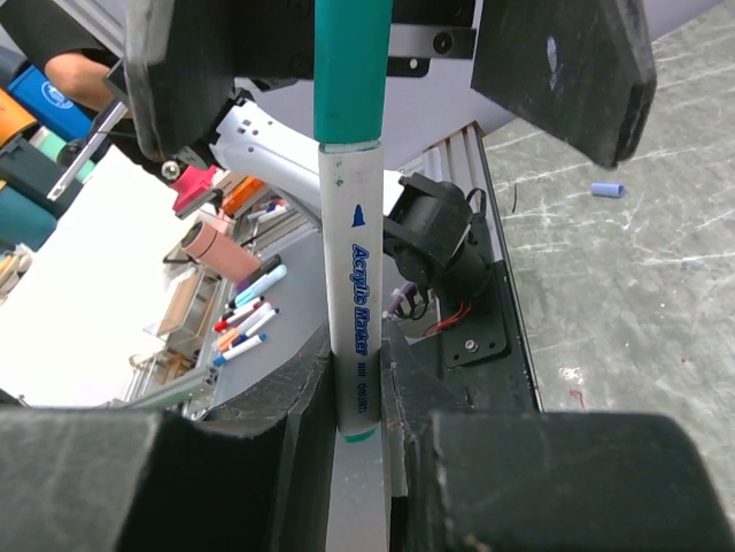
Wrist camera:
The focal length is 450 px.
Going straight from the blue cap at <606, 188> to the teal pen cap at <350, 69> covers 46 centimeters.
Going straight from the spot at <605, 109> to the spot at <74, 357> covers 240 centimeters.
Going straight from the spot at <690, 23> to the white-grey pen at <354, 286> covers 64 centimeters.
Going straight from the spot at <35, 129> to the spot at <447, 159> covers 253 centimeters.
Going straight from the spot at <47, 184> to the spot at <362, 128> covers 277 centimeters.
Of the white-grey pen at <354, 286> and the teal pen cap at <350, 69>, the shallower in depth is the teal pen cap.
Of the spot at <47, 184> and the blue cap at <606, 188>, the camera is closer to the blue cap at <606, 188>.
